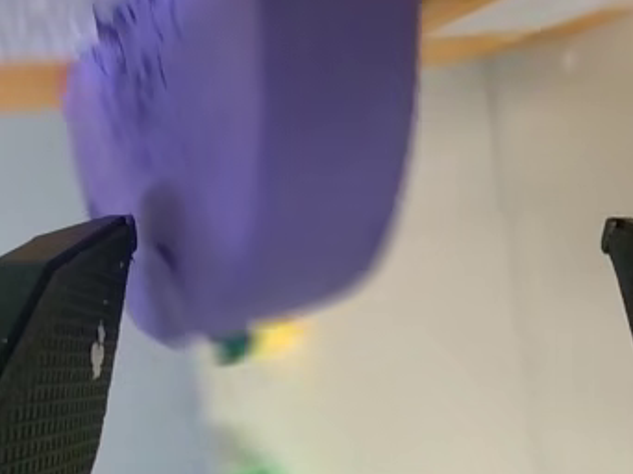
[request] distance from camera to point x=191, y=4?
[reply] About 8.3 cm from the camera.
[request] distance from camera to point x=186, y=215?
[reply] About 9.9 cm from the camera.
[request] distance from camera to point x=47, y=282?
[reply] About 7.5 cm from the camera.
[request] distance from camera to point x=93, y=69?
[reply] About 12.1 cm from the camera.
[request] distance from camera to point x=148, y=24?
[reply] About 9.9 cm from the camera.
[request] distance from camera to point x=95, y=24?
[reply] About 11.9 cm from the camera.
